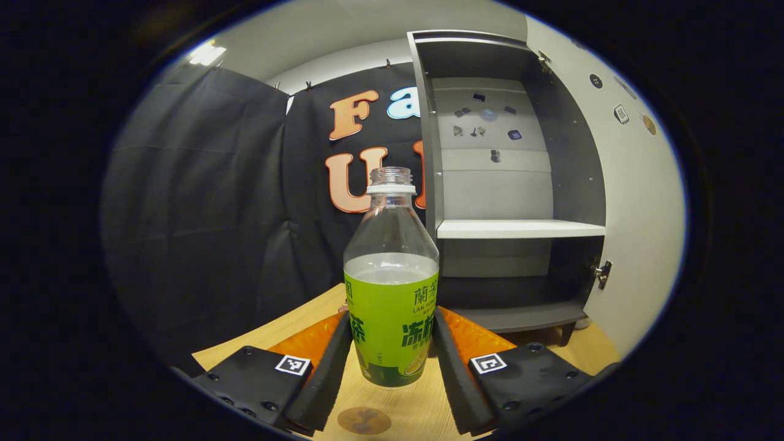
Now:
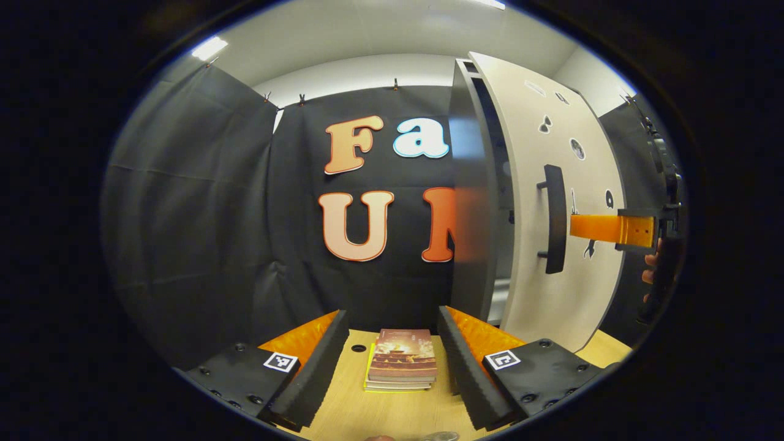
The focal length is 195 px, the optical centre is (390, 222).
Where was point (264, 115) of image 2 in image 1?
[276, 101]
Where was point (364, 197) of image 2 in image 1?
[362, 154]
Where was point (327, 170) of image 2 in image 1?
[331, 137]
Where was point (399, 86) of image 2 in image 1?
[391, 65]
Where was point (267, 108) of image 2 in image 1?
[279, 96]
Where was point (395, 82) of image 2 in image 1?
[388, 62]
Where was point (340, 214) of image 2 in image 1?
[342, 171]
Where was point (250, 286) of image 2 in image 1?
[264, 240]
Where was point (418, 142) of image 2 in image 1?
[408, 106]
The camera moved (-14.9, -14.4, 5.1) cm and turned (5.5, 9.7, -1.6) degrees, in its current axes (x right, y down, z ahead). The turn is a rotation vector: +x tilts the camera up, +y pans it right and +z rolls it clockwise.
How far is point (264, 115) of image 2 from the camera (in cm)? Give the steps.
In image 1: (276, 101)
Lens distortion: too large to triangulate
Depth ≈ 68.9 cm
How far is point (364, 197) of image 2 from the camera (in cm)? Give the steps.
In image 1: (362, 154)
Lens distortion: too large to triangulate
Depth ≈ 74.3 cm
